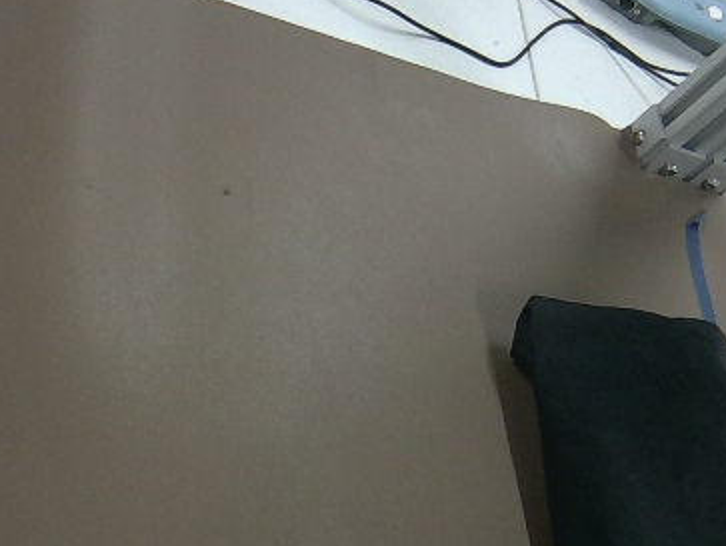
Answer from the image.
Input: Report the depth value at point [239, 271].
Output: ~38.5 cm
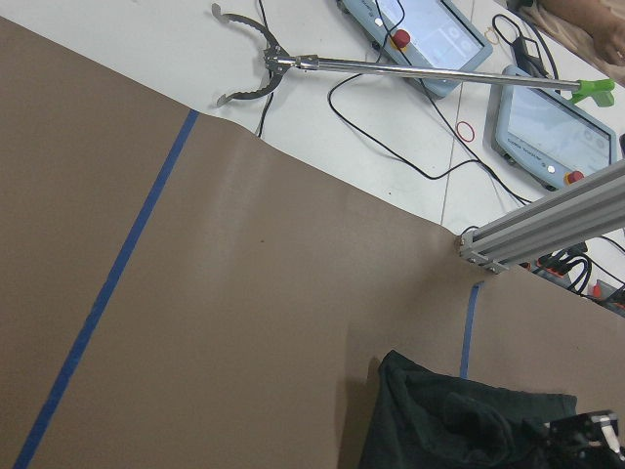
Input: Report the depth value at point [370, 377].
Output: ~48.6 cm
